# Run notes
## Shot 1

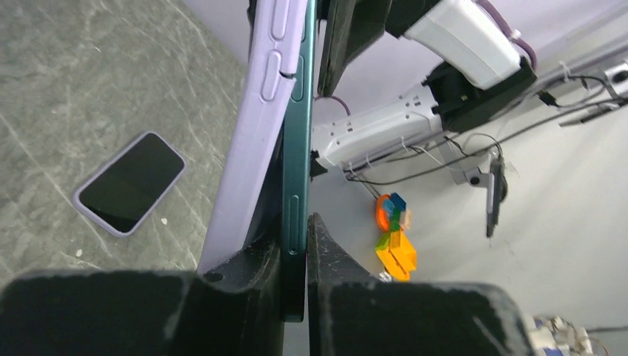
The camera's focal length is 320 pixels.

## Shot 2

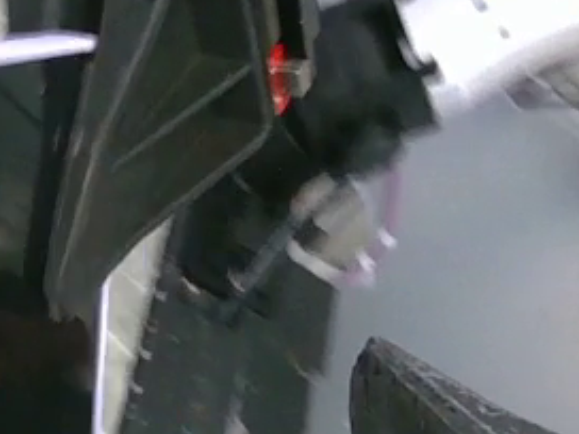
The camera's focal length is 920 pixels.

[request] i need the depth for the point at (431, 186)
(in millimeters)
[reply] 730 mm
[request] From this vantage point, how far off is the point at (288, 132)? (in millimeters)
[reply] 538 mm
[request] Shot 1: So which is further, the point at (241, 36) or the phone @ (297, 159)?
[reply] the point at (241, 36)
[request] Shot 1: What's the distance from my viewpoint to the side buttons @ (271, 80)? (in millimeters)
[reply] 81 mm
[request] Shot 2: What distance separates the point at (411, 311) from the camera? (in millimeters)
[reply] 653 mm
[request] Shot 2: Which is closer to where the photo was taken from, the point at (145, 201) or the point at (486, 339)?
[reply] the point at (145, 201)
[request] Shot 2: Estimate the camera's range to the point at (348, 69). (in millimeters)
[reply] 488 mm
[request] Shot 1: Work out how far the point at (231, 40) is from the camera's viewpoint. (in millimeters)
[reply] 712 mm
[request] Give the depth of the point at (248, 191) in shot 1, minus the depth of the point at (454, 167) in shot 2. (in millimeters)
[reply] -672 mm
